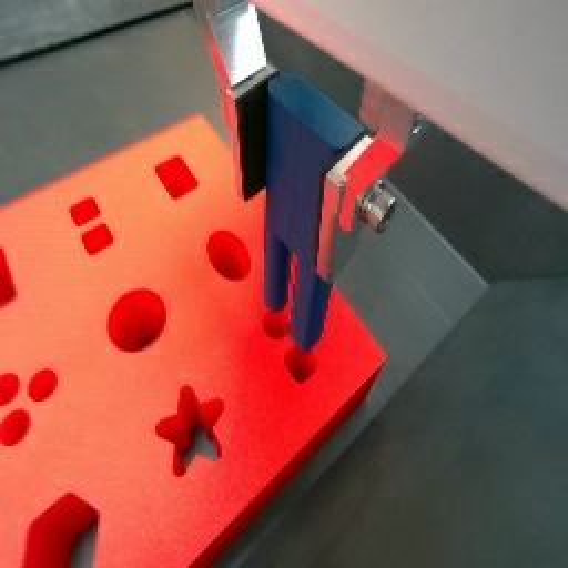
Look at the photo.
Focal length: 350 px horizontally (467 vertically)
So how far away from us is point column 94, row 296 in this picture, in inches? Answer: 8.8
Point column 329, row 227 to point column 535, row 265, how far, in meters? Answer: 0.252
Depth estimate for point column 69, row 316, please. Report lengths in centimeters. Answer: 21.5
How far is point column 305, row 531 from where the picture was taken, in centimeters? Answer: 19.6
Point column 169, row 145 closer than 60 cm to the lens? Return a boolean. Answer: True
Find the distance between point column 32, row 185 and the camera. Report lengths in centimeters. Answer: 33.0
